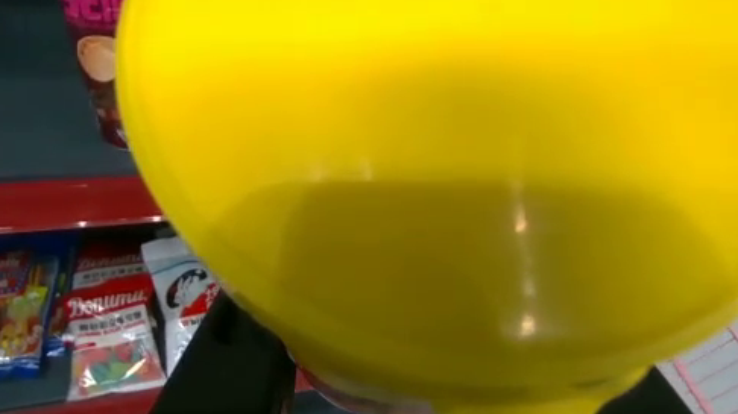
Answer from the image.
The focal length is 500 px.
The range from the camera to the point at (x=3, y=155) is 390 mm.
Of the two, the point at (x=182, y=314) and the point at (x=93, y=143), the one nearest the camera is the point at (x=93, y=143).
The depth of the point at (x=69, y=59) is 493 mm.
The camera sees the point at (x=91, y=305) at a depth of 704 mm.
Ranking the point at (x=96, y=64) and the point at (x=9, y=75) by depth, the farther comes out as the point at (x=9, y=75).
